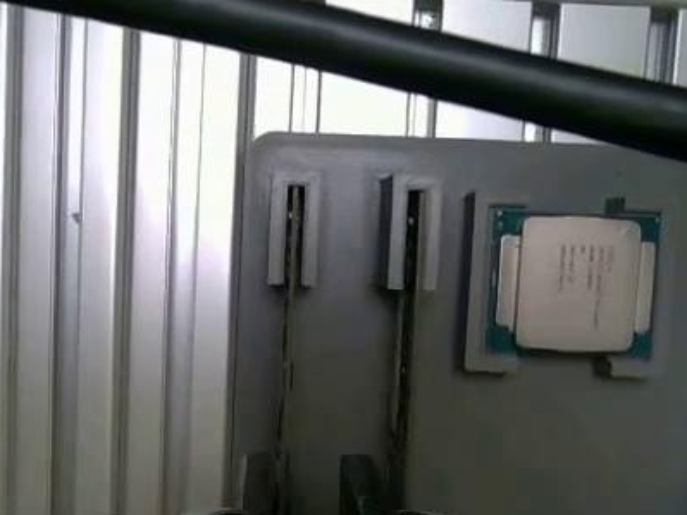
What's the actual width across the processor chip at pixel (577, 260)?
3.9 centimetres
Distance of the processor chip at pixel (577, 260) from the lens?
21.1 centimetres
